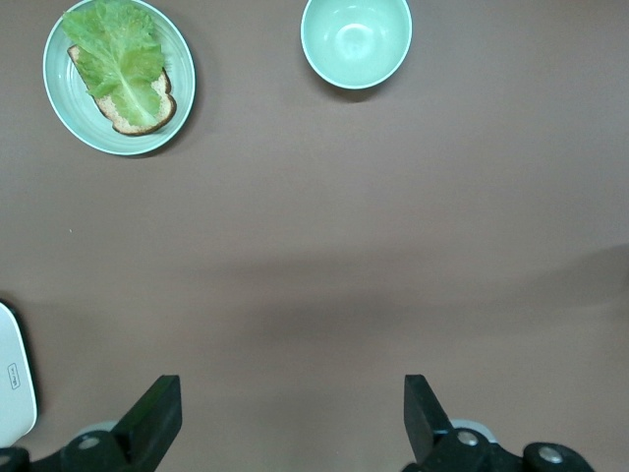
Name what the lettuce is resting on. The lettuce is resting on a slice of bread.
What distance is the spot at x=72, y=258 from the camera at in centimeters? Its depth is about 57 cm.
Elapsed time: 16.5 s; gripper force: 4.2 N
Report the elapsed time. The elapsed time is 16.5 s.
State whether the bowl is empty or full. The bowl is empty.
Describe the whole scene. A plain grey-brown surface holds a pale green plate with lettuce on a slice of bread, and an empty pale green bowl. Two dark gripper fingers reach in from the bottom edge, and part of a smooth white object shows at the left edge.
